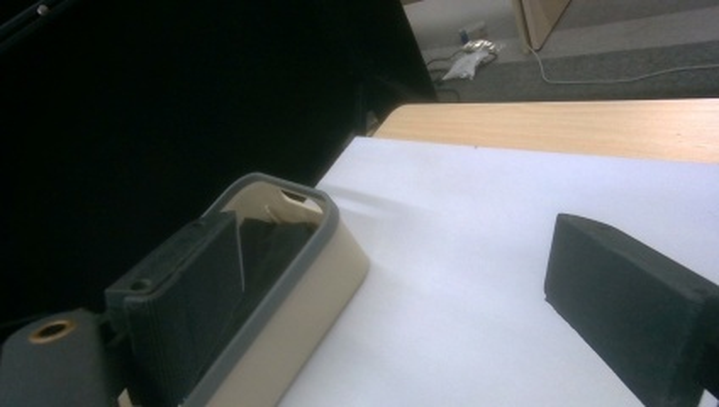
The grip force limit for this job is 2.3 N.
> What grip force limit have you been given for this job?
The grip force limit for this job is 2.3 N.
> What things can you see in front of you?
Gripper fingers, beige container with grey rim, white sheet, wooden table, cable, plastic bag
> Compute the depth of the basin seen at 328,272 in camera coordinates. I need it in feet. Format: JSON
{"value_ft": 1.1}
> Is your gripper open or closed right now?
My gripper is open, with its two fingers spread wide apart.
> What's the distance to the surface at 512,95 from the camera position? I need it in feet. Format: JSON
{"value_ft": 4.8}
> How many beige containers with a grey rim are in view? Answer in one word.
One
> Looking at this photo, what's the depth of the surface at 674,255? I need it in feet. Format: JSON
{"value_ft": 0.8}
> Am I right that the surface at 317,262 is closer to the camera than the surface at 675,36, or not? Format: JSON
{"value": true}
